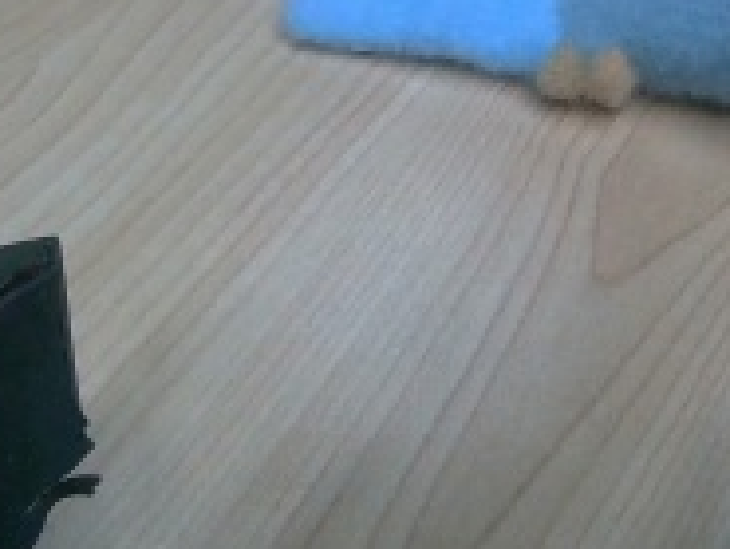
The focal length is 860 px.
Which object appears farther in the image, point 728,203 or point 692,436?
point 728,203

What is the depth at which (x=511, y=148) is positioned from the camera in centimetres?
16.0

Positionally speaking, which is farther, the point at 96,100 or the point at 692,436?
the point at 96,100

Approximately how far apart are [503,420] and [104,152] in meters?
0.096

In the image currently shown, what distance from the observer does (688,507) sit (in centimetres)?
11.6

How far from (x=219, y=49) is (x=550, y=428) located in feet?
0.363

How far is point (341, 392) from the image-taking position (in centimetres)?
13.3

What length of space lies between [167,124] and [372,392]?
0.076m

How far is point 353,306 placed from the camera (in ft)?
0.468

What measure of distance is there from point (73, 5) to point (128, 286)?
88mm

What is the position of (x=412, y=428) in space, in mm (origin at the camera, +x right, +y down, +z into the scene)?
(7, 23, 128)

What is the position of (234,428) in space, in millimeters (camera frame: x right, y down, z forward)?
(-20, 23, 132)

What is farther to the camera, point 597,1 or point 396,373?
point 597,1

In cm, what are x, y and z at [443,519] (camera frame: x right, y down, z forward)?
(1.1, 3.4, 12.0)

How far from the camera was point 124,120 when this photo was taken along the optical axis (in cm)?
17.6

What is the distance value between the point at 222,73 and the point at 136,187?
0.034 metres

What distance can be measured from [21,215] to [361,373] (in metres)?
0.075

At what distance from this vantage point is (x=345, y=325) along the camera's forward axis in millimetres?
140

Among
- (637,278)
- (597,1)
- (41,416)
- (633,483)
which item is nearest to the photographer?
(41,416)

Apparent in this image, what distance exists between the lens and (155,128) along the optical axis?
174 mm

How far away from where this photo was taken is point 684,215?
0.478ft

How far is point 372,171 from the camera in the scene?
0.160 m

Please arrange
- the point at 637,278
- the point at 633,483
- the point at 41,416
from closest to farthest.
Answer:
the point at 41,416 → the point at 633,483 → the point at 637,278
